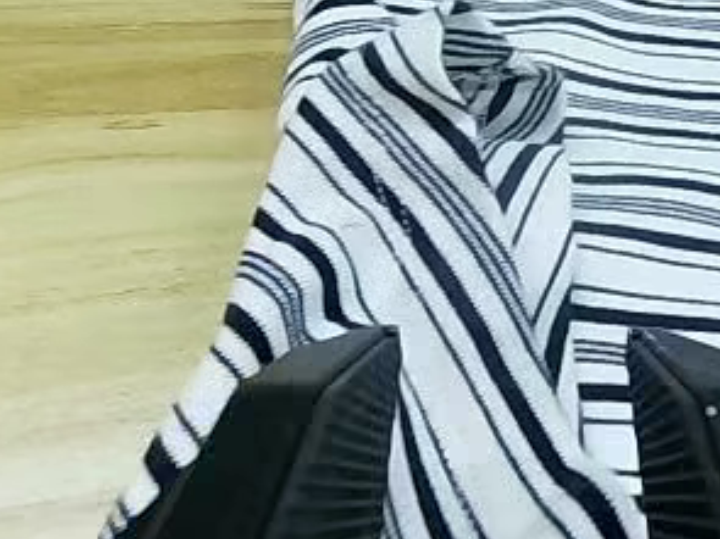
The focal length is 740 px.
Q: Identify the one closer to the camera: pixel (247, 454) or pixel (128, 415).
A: Pixel (247, 454) is the nearer one.
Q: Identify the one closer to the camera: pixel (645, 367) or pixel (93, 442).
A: Pixel (645, 367) is the nearer one.
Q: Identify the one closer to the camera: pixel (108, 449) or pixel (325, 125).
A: Pixel (108, 449) is the nearer one.
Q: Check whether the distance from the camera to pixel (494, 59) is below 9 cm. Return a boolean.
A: False
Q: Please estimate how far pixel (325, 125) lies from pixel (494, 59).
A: 4.1 cm
